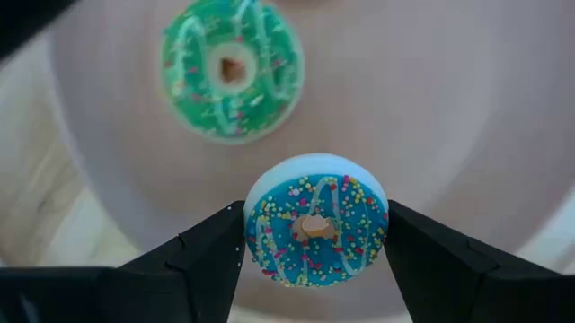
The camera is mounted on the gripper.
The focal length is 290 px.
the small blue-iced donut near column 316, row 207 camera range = 8.7 centimeters.
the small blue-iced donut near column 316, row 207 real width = 4.4 centimeters.
